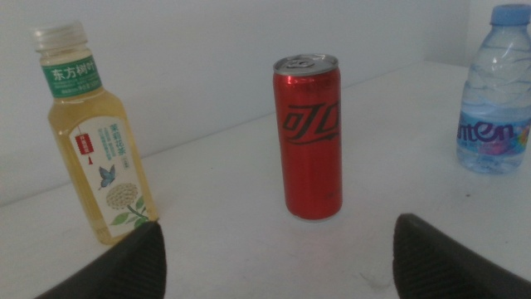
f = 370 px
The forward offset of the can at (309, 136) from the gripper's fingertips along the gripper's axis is 19.0 centimeters.
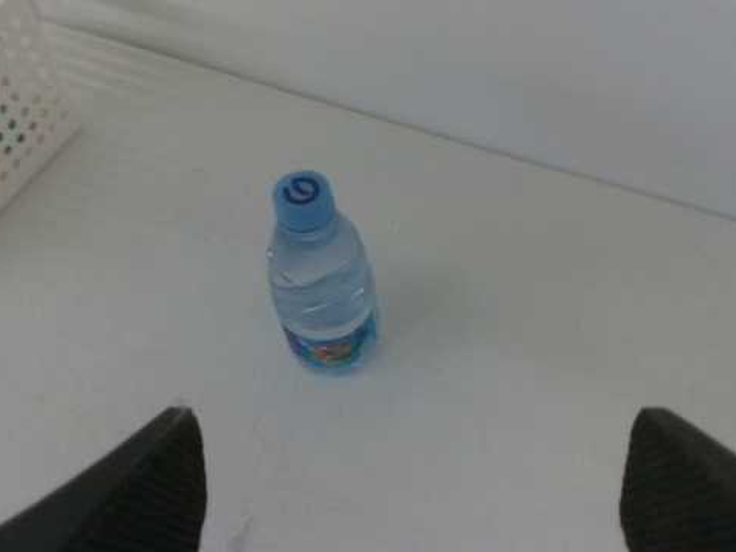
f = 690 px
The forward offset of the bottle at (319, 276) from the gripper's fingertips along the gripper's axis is 26.9 centimeters.
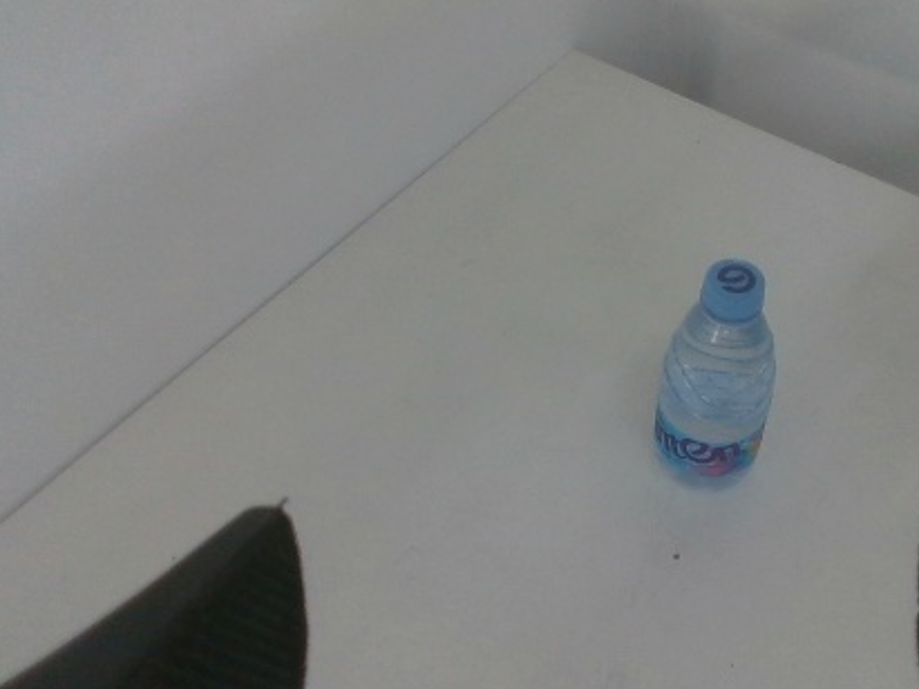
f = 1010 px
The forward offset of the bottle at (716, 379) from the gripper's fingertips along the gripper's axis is 38.9 centimeters.
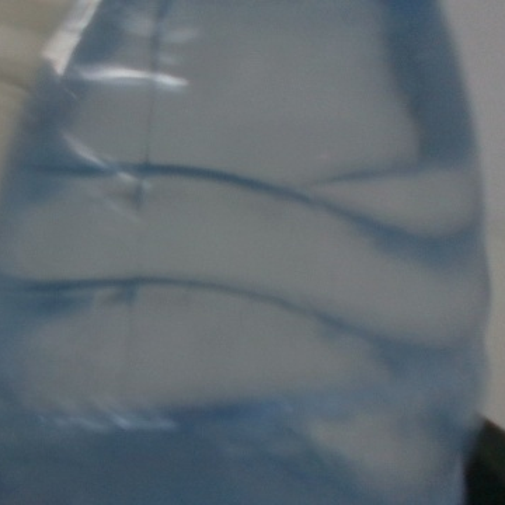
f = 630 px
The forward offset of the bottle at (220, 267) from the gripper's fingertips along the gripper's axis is 13.1 centimeters.
